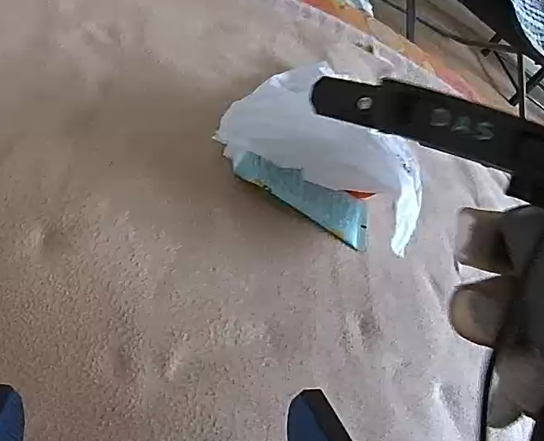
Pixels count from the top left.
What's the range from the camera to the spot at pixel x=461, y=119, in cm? Close to 17.5 centimeters.
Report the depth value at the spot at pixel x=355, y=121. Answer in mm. The spot at pixel x=355, y=121 sits about 215 millimeters away.
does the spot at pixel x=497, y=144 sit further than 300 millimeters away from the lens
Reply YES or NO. NO
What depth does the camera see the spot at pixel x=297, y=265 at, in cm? The depth is 29.3 centimeters.
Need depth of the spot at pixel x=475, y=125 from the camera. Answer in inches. The depth is 6.8 inches.
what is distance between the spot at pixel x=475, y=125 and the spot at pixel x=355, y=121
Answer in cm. Roughly 5.8 centimeters in a straight line.
